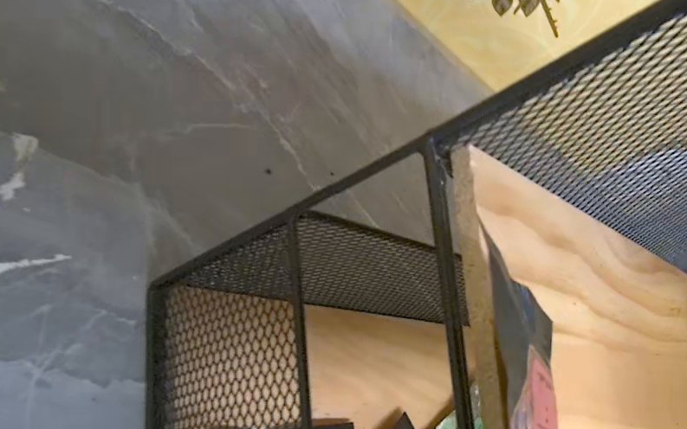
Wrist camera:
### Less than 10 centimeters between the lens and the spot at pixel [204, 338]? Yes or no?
no

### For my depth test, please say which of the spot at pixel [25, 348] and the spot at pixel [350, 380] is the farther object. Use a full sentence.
From the camera's viewpoint, the farther of the spot at pixel [25, 348] and the spot at pixel [350, 380] is the spot at pixel [350, 380].

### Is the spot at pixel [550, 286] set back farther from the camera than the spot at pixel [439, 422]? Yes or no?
no

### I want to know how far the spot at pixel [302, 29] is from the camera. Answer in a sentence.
The camera's distance to the spot at pixel [302, 29] comes out to 40.4 centimeters.

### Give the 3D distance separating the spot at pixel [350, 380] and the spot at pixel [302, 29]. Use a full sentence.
Going straight from the spot at pixel [350, 380] to the spot at pixel [302, 29] covers 21.0 centimeters.

